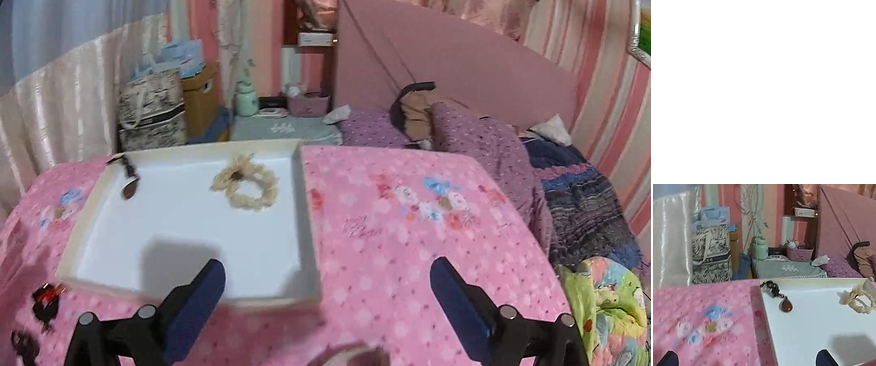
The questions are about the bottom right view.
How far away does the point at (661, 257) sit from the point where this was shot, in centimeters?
52.9 cm
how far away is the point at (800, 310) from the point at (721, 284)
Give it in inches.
8.2 in
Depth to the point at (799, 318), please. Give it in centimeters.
34.1 cm
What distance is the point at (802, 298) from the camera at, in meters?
0.395 m
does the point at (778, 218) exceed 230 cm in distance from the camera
No
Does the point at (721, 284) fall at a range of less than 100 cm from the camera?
Yes
